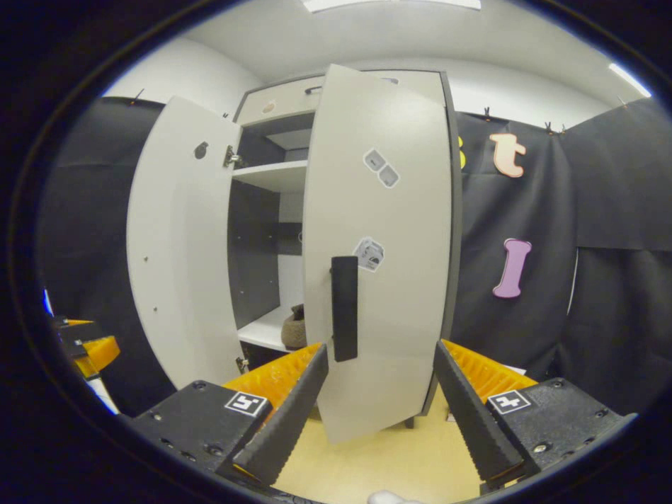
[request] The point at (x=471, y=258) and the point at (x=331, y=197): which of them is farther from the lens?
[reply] The point at (x=471, y=258).
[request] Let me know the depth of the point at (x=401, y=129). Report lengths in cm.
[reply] 32.6 cm.
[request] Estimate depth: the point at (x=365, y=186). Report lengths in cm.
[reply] 31.9 cm.
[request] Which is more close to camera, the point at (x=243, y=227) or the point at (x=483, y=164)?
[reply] The point at (x=243, y=227).
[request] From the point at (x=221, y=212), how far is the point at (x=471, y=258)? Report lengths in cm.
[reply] 94.6 cm.
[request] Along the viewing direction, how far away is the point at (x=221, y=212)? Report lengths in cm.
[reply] 47.3 cm.
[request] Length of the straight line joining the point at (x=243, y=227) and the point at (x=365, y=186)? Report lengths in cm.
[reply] 39.0 cm.
